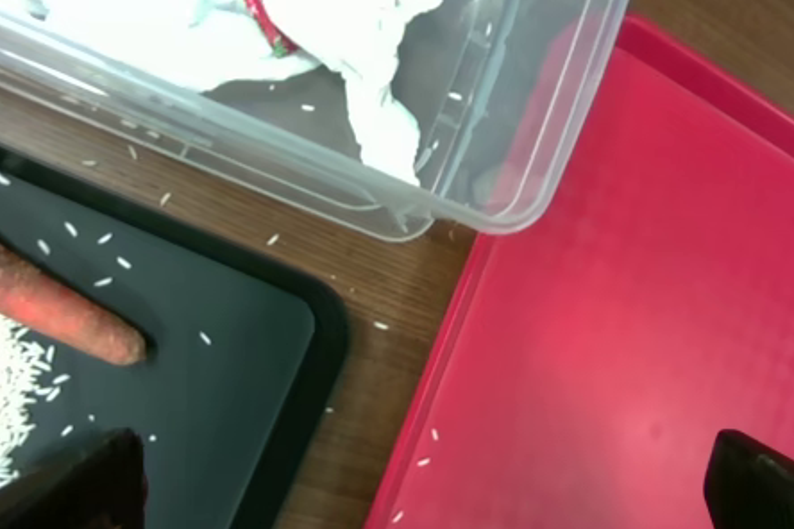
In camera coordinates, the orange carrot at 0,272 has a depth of 21.3cm.
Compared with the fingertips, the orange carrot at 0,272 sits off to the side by 15.8cm left.
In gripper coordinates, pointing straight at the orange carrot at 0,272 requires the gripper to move down.
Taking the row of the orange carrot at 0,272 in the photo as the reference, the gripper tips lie below it.
